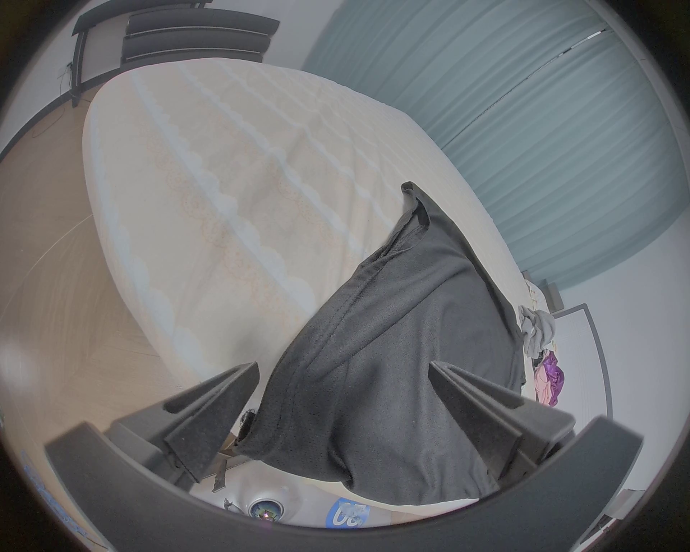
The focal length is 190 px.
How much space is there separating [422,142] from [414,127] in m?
0.249

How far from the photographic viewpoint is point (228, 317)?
0.319ft

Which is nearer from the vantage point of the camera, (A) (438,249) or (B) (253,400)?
(B) (253,400)

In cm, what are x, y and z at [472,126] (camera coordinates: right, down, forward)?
(93.7, -108.8, 95.6)

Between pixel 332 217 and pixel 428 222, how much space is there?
0.153 meters

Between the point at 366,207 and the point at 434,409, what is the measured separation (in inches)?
8.85

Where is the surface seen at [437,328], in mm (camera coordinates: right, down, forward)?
(105, 60, 193)

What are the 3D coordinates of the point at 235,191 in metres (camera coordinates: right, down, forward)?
(-0.084, -0.065, 0.124)

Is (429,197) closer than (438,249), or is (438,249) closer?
(438,249)

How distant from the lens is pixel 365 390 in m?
0.120

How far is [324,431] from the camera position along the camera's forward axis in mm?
95

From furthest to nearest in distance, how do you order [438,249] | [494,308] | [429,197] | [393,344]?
[494,308] → [429,197] → [438,249] → [393,344]

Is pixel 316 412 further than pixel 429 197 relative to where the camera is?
No

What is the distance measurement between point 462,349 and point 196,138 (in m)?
0.375

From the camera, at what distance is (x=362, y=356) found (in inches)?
5.12

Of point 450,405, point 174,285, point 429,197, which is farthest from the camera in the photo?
point 429,197

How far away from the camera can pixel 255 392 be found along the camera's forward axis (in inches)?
3.65

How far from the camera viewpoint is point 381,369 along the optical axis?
5.28 inches

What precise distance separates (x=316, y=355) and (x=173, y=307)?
92 mm

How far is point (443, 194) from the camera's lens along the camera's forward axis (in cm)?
43.4

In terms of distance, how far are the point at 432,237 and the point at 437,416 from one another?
22.8cm

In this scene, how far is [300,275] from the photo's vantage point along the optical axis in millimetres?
132

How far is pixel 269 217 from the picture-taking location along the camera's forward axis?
134 mm
